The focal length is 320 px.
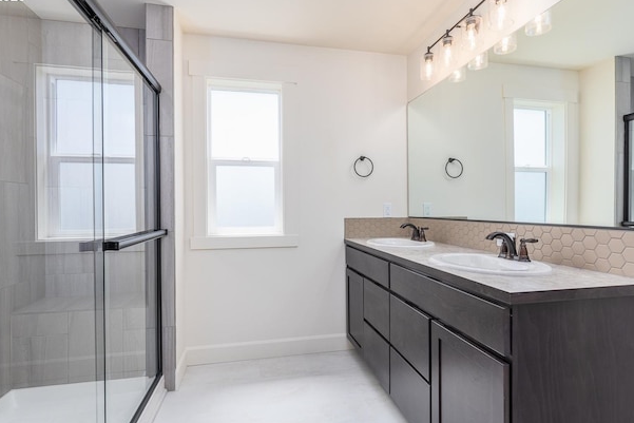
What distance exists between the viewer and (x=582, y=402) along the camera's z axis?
40.1 inches

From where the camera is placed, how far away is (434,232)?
2.43 metres

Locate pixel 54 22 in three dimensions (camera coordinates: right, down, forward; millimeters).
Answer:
(-1120, -805, 1357)

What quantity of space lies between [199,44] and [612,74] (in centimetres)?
239

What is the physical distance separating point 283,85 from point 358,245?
1.36 metres

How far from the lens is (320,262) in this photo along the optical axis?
101 inches

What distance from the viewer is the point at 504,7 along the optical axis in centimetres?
168

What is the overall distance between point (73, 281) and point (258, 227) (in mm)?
1256

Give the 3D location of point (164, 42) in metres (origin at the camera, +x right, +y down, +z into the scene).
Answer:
(-0.98, -1.08, 2.04)

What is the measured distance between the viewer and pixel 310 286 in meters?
2.56

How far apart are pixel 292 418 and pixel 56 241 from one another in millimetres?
1484

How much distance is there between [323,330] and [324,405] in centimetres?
75

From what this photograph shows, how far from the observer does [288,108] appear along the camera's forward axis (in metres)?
2.50

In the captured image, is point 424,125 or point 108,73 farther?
point 424,125

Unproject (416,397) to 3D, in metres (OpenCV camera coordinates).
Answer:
(0.47, 0.88, 1.52)

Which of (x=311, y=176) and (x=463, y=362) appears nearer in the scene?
(x=463, y=362)

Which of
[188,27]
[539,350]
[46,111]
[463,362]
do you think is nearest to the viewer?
[539,350]

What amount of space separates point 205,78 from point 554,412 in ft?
8.61

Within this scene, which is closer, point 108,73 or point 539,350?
point 539,350

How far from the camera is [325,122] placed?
2.56m

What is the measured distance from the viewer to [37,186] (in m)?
1.41

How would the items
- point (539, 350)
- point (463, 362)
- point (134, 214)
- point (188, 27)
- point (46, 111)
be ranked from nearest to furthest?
1. point (539, 350)
2. point (463, 362)
3. point (46, 111)
4. point (134, 214)
5. point (188, 27)

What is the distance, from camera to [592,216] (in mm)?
1298
